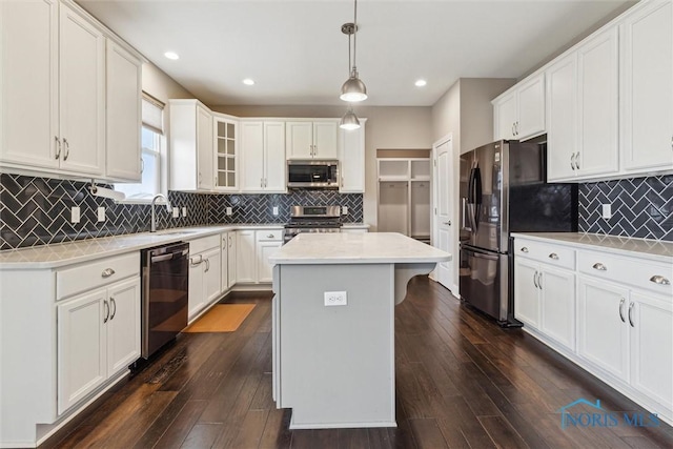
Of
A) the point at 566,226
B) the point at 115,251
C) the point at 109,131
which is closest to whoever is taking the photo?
the point at 115,251

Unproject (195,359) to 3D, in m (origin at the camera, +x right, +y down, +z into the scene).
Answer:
(-1.11, 1.05, 2.48)

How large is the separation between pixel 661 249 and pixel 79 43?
3.87 m

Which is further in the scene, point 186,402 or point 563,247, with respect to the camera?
point 563,247

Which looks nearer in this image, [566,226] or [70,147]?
[70,147]

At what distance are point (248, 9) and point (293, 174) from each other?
233 centimetres

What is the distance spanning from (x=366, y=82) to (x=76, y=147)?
322 centimetres

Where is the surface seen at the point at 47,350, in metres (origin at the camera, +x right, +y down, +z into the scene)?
(-1.43, 0.63, 1.57)

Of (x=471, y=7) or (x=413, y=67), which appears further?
(x=413, y=67)

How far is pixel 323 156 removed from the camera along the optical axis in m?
4.73

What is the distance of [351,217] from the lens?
5133mm

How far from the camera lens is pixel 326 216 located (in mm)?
4922

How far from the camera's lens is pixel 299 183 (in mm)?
4715

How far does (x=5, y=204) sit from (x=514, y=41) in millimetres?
4297

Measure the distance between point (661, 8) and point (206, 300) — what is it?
4.32m

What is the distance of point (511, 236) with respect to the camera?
3.04 meters

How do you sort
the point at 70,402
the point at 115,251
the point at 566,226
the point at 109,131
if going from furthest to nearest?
the point at 566,226 > the point at 109,131 > the point at 115,251 > the point at 70,402

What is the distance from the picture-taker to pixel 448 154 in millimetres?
4414

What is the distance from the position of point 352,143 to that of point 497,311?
9.73ft

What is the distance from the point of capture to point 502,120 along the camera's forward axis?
12.4 feet

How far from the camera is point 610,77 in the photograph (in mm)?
2303

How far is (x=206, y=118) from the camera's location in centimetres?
419

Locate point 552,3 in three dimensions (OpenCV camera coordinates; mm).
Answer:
(1741, -1779, 2553)
